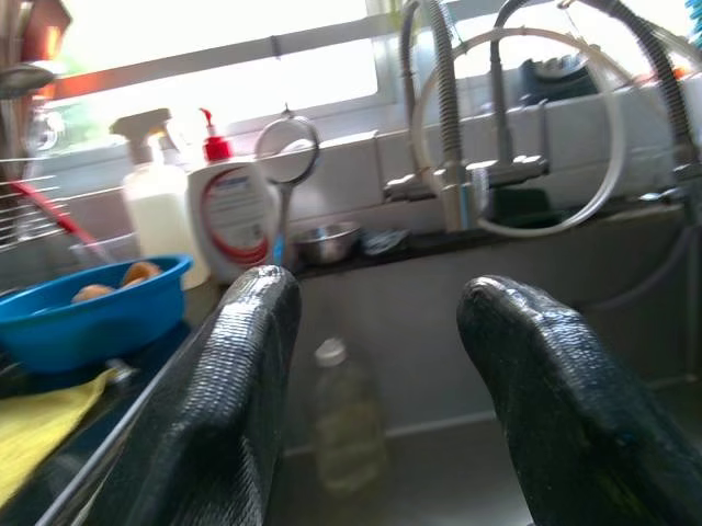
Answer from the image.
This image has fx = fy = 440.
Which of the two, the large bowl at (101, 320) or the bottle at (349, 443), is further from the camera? the bottle
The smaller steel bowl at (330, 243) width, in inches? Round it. 3 inches
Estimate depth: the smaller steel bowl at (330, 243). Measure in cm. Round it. 49 centimetres
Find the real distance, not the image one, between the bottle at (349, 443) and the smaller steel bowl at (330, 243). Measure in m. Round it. 0.22 metres
